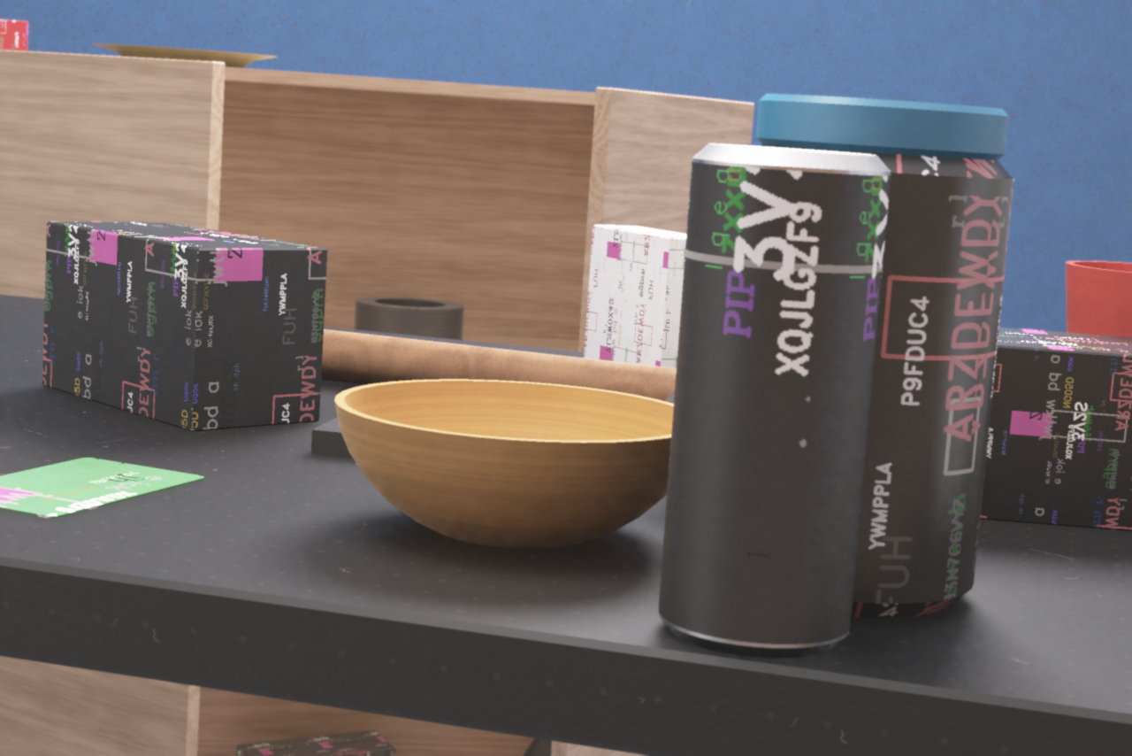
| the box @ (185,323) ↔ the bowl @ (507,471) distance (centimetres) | 25.0 |
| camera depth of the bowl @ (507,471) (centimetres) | 56.8 |
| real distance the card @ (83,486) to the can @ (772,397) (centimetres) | 27.8 |
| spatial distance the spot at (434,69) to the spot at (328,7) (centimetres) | 22.3 |
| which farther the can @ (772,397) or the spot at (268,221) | spot at (268,221) |
